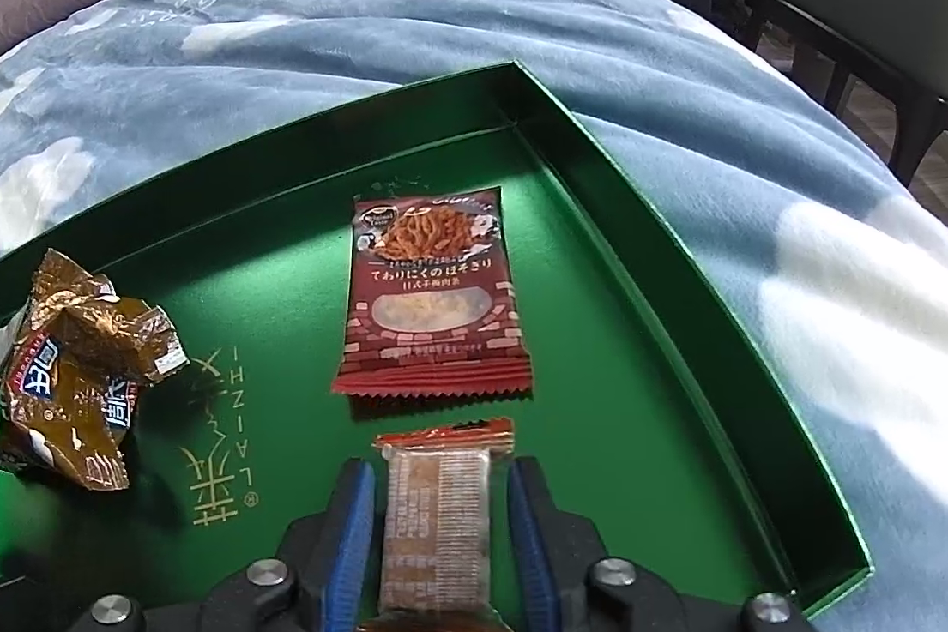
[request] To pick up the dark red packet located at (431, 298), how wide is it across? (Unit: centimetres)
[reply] roughly 5 cm
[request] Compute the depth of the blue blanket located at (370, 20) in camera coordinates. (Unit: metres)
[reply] Around 0.30 m.
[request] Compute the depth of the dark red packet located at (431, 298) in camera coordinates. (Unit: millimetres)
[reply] 160 mm, roughly.
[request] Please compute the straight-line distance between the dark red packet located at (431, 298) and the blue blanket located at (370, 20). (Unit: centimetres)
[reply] About 25 cm, straight-line.
